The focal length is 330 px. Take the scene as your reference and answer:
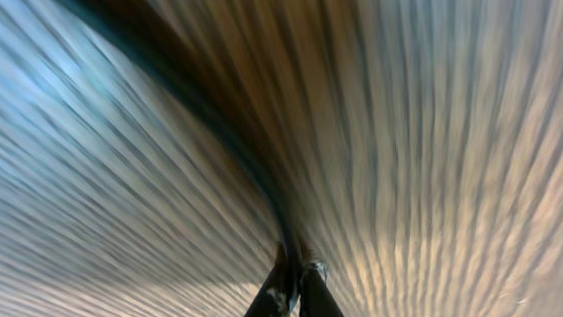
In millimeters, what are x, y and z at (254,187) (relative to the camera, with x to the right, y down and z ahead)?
(-5, 6, 69)

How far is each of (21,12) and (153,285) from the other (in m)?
0.075

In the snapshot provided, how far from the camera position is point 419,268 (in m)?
0.108

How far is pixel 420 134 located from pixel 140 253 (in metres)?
0.071

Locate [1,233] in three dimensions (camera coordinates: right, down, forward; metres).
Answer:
(-0.059, 0.016, 0.071)

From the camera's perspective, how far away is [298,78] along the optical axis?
5.2 cm

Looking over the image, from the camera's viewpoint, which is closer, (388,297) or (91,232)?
(91,232)

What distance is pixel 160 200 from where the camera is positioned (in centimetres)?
6.9

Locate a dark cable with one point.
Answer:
(206,113)

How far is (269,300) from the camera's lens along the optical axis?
0.070m

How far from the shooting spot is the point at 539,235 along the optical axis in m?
0.102

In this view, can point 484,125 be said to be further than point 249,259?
No

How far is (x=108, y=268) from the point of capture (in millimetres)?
85

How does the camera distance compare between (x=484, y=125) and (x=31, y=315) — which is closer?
(x=484, y=125)

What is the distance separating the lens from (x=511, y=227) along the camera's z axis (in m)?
0.096

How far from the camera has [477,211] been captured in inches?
3.42

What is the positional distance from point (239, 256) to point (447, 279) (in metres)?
0.079

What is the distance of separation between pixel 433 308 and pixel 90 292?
12.9 centimetres
